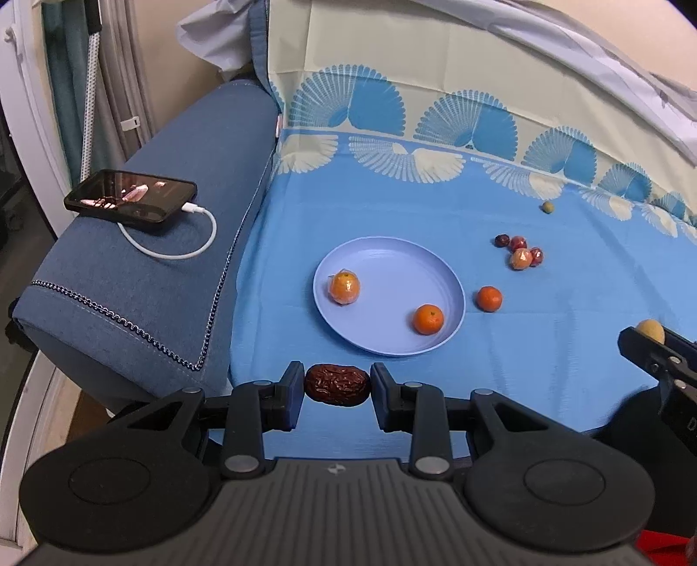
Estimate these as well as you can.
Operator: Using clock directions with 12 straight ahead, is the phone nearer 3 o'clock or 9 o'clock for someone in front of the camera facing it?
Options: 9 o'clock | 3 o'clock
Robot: 3 o'clock
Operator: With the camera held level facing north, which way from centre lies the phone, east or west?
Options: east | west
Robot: west
